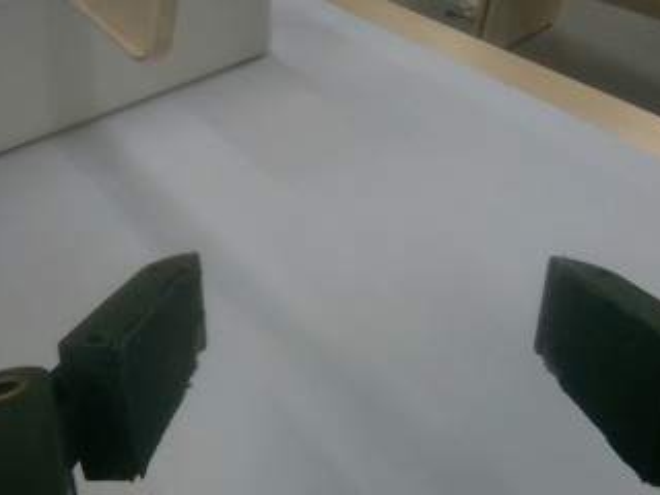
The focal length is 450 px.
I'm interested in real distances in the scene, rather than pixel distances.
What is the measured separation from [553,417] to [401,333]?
7.7 centimetres

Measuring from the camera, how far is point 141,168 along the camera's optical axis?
30.4 cm

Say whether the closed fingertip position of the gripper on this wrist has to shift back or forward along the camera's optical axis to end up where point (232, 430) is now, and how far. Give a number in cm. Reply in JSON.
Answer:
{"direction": "forward", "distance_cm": 8.2}

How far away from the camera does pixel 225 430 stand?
0.195 meters

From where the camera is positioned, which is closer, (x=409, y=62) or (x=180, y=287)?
(x=180, y=287)

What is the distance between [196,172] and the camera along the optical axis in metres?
0.303

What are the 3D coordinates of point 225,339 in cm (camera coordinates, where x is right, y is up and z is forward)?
(-5.2, -4.6, 22.3)

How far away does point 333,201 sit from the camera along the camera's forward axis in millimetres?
287

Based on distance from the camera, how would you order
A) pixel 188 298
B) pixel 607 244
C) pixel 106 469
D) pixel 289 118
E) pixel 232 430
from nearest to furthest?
pixel 106 469, pixel 188 298, pixel 232 430, pixel 607 244, pixel 289 118

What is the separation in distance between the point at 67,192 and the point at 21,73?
81 mm

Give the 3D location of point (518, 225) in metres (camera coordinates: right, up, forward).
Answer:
(0.116, 0.013, 0.275)

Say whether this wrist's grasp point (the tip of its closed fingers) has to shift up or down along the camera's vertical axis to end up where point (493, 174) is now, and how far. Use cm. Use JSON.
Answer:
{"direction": "up", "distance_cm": 5.7}

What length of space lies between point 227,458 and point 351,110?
0.264 meters

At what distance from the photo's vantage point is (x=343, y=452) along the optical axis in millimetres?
189

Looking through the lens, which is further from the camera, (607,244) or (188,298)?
(607,244)

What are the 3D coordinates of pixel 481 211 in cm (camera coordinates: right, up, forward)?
(9.6, 2.3, 28.3)

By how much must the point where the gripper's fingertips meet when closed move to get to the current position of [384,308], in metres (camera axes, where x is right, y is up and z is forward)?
(0.020, -0.025, 0.123)

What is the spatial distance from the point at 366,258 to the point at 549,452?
0.128m

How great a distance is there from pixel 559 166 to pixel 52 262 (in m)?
0.331

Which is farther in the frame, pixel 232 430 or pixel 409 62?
pixel 409 62

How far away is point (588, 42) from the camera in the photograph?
194.2cm

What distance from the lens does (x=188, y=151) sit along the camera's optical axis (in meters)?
0.316

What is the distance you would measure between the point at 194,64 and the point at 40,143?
130 millimetres

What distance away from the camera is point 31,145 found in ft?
1.040

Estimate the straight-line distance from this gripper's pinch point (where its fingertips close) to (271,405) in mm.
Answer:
116

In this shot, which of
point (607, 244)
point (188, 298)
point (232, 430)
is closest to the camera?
point (188, 298)

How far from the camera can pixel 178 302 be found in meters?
0.084
